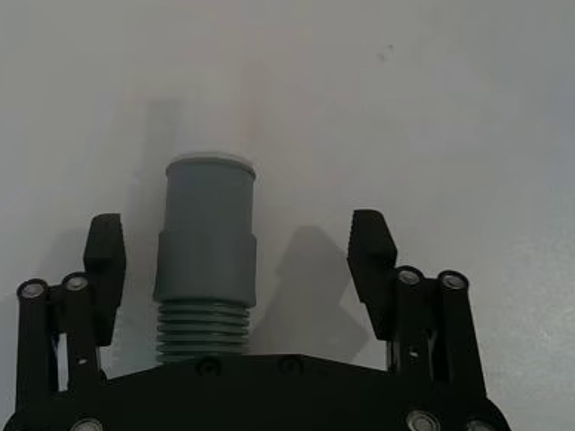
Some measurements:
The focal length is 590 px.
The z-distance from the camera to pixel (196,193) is 15.6 centimeters.
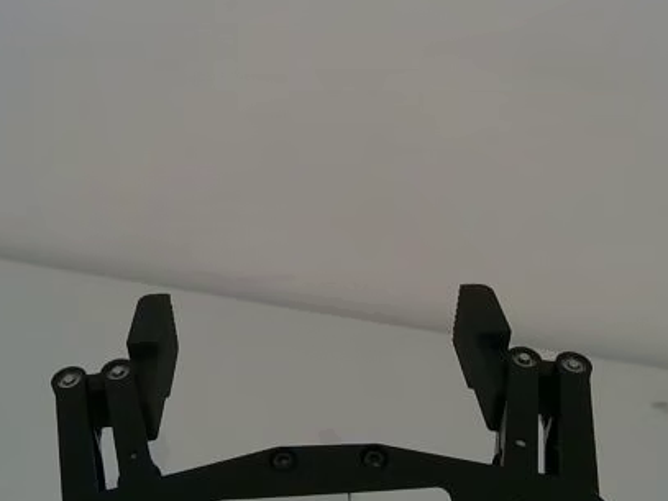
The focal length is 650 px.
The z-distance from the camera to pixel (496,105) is 32.7 centimeters.
